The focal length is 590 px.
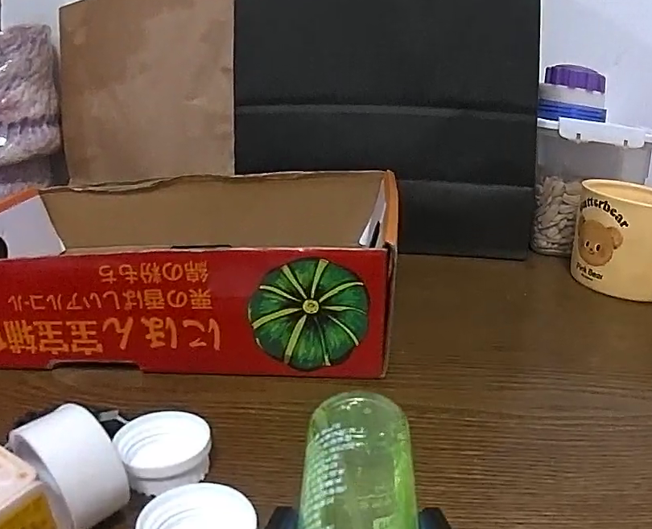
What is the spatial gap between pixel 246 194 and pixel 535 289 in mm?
248

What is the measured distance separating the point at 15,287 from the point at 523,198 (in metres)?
0.387

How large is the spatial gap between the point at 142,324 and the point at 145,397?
0.038 m

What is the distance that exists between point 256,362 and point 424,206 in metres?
0.250

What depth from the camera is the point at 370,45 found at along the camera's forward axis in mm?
473

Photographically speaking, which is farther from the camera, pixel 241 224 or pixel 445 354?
pixel 241 224

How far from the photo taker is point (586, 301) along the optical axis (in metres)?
0.408

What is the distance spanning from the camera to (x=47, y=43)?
1.882ft

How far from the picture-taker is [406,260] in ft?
1.616

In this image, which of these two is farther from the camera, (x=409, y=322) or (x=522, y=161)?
(x=522, y=161)

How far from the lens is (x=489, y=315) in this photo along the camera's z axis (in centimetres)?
38.5

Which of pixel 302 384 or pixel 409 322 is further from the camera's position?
pixel 409 322

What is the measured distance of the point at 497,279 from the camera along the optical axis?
45.5 cm

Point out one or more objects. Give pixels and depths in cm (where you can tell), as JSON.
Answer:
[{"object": "red open cardboard box", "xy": [148, 315], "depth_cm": 29.9}, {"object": "bear mug", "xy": [639, 251], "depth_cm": 39.9}, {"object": "green transparent bottle", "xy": [357, 516]}, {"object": "black bag", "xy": [389, 66], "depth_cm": 47.5}, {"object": "white jar", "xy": [76, 468], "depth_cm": 17.9}, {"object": "brown paper bag", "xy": [148, 74], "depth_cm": 55.4}]

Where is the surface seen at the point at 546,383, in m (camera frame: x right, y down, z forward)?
(0.116, 0.060, 0.297)

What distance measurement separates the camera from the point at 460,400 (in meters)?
0.283

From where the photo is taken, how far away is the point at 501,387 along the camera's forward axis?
0.294 metres

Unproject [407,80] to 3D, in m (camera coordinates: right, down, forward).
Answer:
(0.064, -0.153, 0.475)
